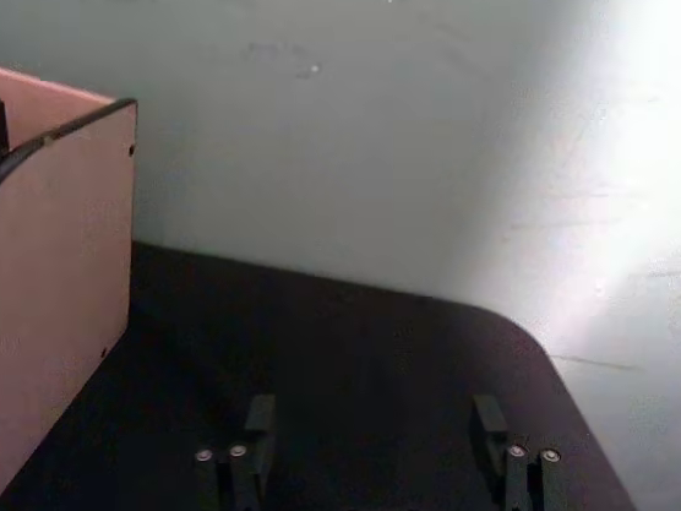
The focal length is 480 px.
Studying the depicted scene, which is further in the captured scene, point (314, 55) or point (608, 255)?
point (608, 255)

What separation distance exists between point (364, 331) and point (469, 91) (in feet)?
0.597

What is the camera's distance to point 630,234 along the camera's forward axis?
0.388 metres

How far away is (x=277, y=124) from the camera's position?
0.334 meters

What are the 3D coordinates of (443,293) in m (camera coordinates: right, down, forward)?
(0.089, 0.033, 0.412)

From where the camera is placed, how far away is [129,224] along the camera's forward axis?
9.95 inches

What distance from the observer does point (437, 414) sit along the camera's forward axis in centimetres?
29.8

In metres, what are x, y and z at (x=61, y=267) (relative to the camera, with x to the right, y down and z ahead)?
(-0.113, 0.005, 0.197)

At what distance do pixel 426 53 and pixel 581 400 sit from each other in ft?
1.274

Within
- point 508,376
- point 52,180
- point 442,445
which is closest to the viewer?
point 52,180

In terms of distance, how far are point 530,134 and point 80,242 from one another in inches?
11.56

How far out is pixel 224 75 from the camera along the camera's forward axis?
0.316m

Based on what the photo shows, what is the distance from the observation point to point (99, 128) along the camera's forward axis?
0.198 meters

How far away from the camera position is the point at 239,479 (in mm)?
126

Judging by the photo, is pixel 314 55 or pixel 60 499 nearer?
pixel 60 499

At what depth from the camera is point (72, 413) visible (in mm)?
232

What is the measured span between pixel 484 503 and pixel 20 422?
0.224 m

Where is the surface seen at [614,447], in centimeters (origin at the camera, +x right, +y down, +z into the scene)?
(31.3, 22.0, 53.9)

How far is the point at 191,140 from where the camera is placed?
0.338 meters

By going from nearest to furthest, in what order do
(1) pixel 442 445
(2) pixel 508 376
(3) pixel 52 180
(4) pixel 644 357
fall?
(3) pixel 52 180, (1) pixel 442 445, (2) pixel 508 376, (4) pixel 644 357

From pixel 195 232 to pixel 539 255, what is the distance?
10.99 inches

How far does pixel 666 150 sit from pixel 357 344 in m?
0.271
